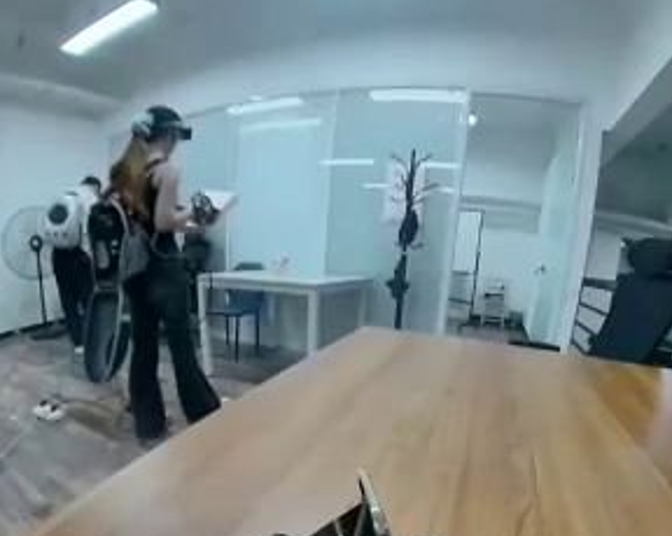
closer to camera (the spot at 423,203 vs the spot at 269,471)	the spot at 269,471
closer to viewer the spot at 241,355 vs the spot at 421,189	the spot at 421,189
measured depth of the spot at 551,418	1.3 feet
